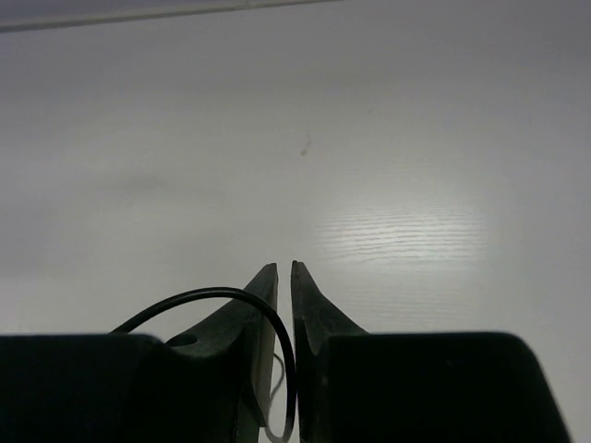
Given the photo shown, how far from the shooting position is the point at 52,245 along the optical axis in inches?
15.58

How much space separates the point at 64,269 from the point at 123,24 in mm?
311

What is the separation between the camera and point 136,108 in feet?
1.39

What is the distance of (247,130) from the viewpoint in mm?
395

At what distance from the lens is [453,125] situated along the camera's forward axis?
363 mm

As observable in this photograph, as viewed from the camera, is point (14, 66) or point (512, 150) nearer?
point (512, 150)

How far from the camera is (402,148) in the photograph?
1.199 feet

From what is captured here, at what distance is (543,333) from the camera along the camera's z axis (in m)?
0.31

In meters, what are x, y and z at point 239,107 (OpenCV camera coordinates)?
(-0.064, -0.129, 0.403)

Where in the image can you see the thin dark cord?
(278, 324)

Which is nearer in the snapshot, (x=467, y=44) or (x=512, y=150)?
(x=512, y=150)

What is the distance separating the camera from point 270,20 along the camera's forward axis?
42.7 cm

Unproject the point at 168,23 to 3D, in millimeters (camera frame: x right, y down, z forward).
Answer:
(-160, -249, 448)

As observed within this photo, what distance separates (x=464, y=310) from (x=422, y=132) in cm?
17.6

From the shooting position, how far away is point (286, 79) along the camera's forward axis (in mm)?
403

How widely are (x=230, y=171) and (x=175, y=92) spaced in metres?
0.12

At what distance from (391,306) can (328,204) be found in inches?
4.47

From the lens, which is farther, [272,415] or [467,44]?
[467,44]
